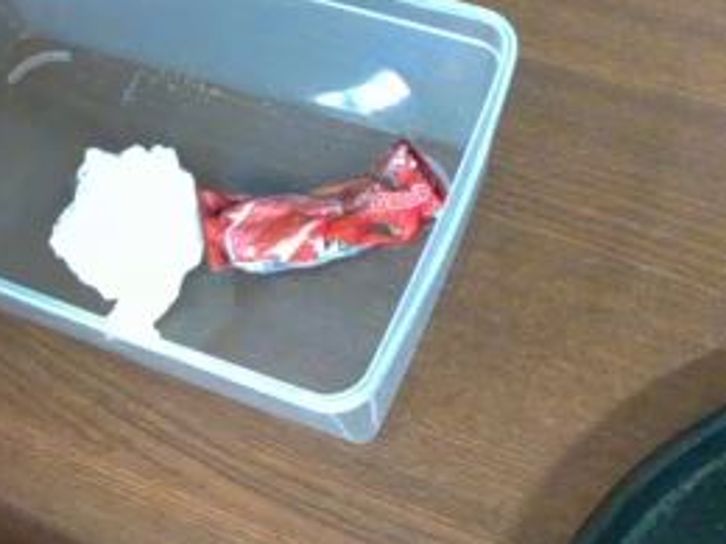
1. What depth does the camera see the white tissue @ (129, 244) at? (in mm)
444 mm
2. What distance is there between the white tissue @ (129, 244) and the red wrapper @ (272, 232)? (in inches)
2.8 in
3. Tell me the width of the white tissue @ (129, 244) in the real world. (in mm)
72 mm
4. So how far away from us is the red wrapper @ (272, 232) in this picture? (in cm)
43.4 cm
